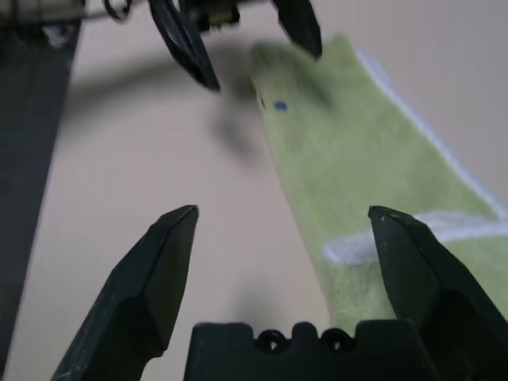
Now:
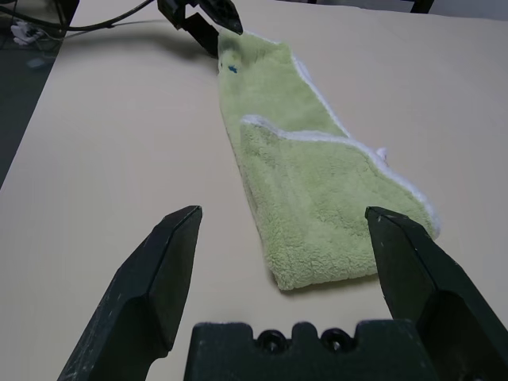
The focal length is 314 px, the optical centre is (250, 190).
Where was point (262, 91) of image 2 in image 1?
[332, 134]
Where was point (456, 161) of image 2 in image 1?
out of view
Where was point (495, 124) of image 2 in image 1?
out of view
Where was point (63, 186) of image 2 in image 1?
hidden
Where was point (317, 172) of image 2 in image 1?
hidden
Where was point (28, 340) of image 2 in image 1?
out of view
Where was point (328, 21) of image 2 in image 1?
out of view
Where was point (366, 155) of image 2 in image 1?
out of view
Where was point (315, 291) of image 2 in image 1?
out of view
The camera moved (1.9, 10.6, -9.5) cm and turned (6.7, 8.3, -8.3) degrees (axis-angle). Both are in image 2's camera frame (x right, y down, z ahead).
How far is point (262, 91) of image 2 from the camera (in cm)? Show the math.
In image 1: (332, 134)
Lens distortion: small
Corrected for the turn = (332, 134) rotated by (-6.7, -8.3, 8.3) degrees = (289, 181)
Parallax in y = 181 − 91 = 90 px
Pixels from centre = 181 − 190 = -9 px
Depth = (focal length × move down − pixels from centre × move ahead) / parallax = (314 × 10.6 − (-9) × (-9.5)) / 90 = (3328.4 − 85.5) / 90 = 3242.9 / 90 = 36.0 cm
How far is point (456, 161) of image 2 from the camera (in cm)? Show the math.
In image 1: out of view, so can't triangulate
Depth ≈ 33.9 cm
